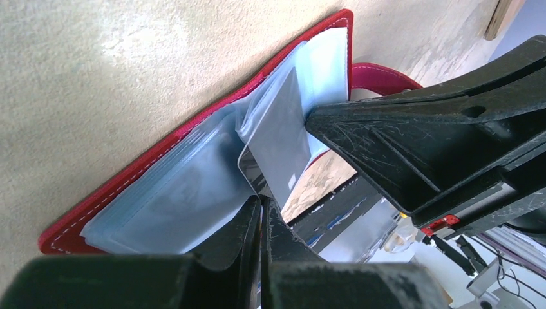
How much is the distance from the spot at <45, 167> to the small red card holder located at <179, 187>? about 0.045 meters
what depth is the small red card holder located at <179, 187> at about 0.114 meters
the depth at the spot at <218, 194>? about 0.134 meters
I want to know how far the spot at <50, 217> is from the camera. about 0.091 meters
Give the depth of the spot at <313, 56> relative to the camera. about 0.135 meters
